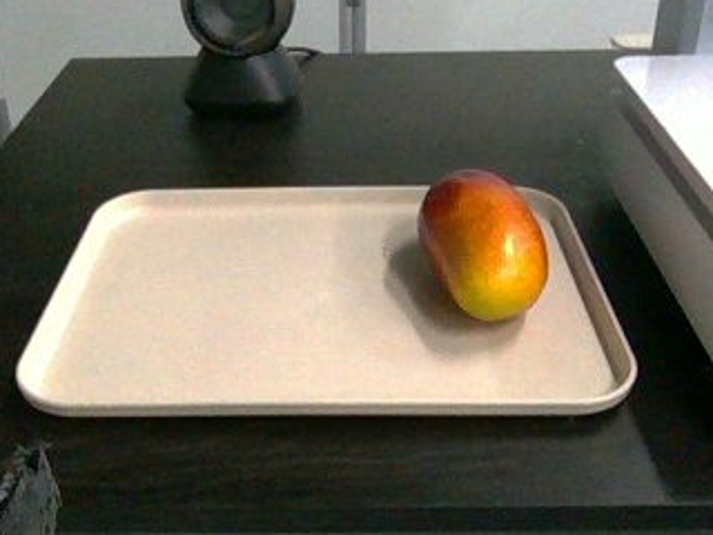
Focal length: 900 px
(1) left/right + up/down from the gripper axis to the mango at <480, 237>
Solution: 2.7 inches right / 6.0 inches down.
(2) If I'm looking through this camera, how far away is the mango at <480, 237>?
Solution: 18.0 inches.
